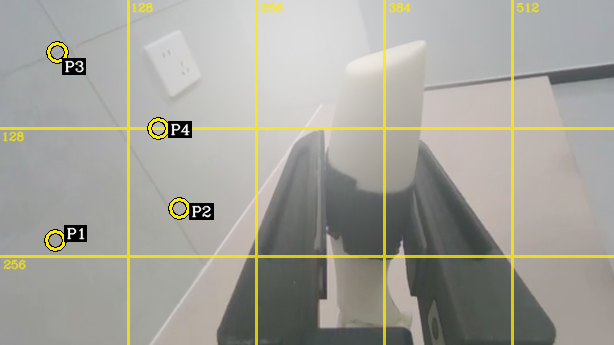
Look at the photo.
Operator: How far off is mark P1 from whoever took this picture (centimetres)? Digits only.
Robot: 47.7
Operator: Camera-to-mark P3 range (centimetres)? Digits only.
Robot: 48.1
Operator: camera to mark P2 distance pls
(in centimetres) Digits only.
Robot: 65.2
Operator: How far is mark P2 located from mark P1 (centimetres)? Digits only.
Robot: 19.7
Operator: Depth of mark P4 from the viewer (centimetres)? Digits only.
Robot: 61.4
